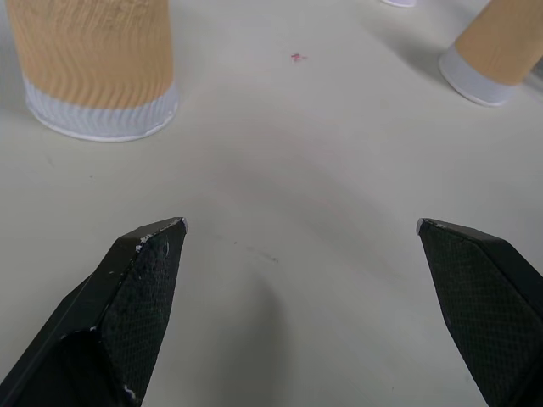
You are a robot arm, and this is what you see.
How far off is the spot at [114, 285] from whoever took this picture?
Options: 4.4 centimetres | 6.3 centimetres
6.3 centimetres
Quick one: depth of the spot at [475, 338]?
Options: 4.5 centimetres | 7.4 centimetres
7.4 centimetres
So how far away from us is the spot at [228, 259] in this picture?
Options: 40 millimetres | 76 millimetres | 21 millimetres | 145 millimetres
145 millimetres
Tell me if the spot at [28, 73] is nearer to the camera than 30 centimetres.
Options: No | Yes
Yes
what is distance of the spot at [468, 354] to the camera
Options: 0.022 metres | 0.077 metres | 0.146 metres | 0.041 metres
0.077 metres
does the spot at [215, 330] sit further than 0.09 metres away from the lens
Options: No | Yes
Yes
